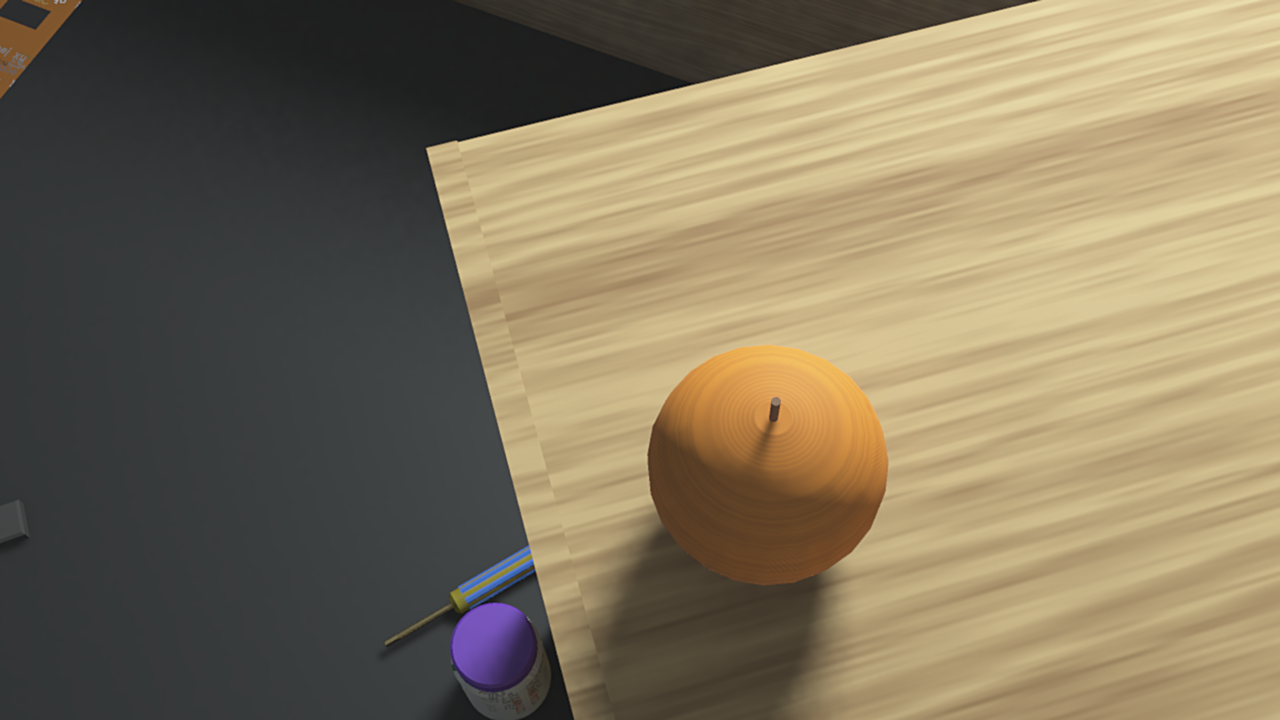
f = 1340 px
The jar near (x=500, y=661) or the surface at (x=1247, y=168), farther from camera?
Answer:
The jar near (x=500, y=661).
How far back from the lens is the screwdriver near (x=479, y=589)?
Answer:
97.6 centimeters.
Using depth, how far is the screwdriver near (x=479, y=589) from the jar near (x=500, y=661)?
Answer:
11.0 centimeters.
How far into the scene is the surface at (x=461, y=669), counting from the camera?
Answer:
87.2 centimeters.
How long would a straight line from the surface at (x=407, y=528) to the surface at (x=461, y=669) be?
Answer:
17.4 centimeters.
